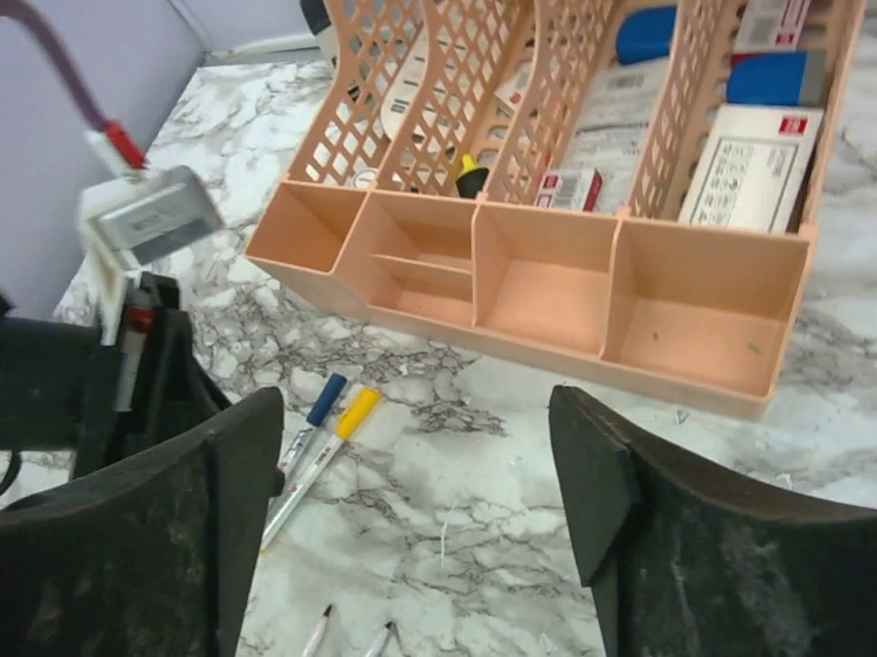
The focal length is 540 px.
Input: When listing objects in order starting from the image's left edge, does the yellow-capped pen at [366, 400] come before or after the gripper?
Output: before
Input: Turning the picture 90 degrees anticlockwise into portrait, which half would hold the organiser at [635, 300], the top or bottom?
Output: top
